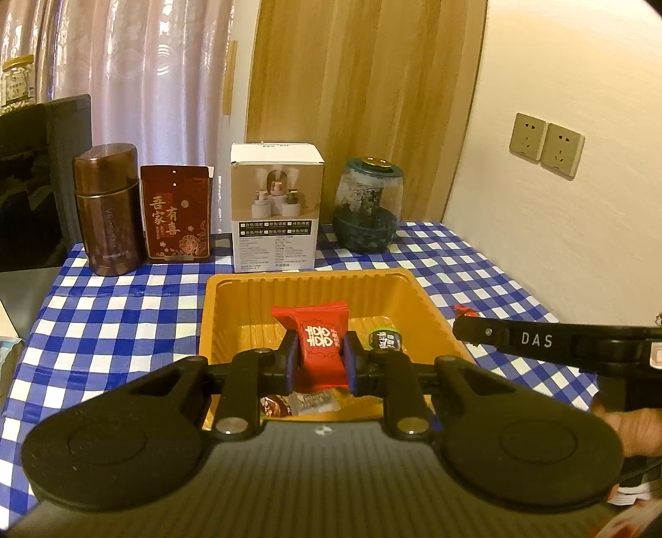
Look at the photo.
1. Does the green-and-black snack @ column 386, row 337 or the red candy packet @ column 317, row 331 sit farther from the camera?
The farther one is the green-and-black snack.
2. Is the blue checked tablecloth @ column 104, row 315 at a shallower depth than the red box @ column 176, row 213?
yes
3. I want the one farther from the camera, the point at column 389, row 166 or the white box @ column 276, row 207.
Probably the point at column 389, row 166.
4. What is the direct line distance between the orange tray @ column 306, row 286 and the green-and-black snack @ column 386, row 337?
Best guess: 12.1 cm.
